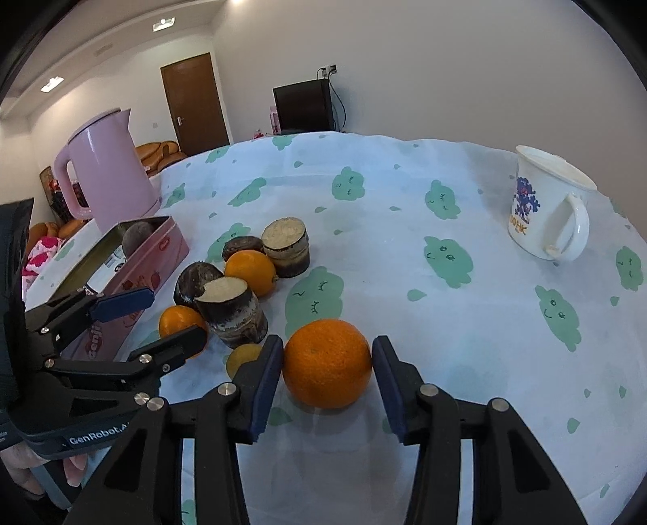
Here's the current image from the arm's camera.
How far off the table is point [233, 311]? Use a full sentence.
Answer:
Point [233, 311] is 1.2 inches above the table.
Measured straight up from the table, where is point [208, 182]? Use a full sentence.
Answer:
Relative to the table, the height of point [208, 182] is 0.6 inches.
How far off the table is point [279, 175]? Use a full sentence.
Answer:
Measured up from the table, point [279, 175] is at 0.6 inches.
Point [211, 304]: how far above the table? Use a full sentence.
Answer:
Measured up from the table, point [211, 304] is at 1.5 inches.
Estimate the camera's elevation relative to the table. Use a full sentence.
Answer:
The camera is 5.4 inches above the table.
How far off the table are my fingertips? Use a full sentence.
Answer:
The tool tip's height over the table is 0.8 inches.
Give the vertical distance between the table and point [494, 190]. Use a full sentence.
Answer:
Measured up from the table, point [494, 190] is at 0.8 inches.
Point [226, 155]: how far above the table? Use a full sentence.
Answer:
Measured up from the table, point [226, 155] is at 2.0 inches.
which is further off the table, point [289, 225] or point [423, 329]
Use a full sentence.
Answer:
Of point [289, 225] and point [423, 329], point [289, 225] is higher.
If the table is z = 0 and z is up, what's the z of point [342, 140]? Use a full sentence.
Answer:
Relative to the table, the height of point [342, 140] is 2.2 inches.
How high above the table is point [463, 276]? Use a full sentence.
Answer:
Point [463, 276] is 0.0 inches above the table.
